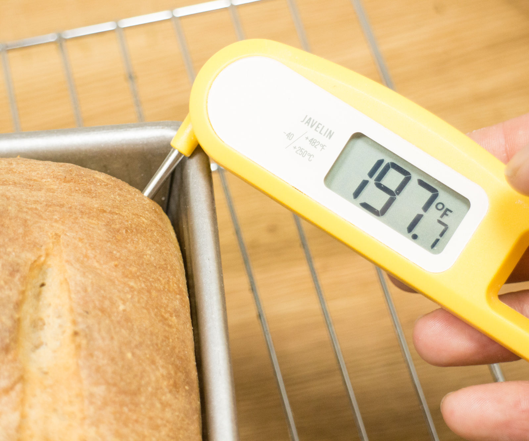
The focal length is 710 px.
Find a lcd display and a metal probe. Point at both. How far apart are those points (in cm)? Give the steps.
Lcd display: at (397, 193), depth: about 19.0 cm
Metal probe: at (163, 173), depth: about 20.4 cm
Offset in the image plane: about 6.5 cm
Depth offset = 20.4 - 19.0 = 1.4 cm
Total distance = sqrt(offset in the image plane^2 + depth offset^2) = sqrt(6.5^2 + 1.4^2) = 6.6 cm
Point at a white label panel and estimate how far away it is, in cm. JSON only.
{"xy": [317, 143], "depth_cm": 19.1}
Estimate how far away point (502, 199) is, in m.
0.186
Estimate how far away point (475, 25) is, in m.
0.275
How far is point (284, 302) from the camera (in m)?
0.250
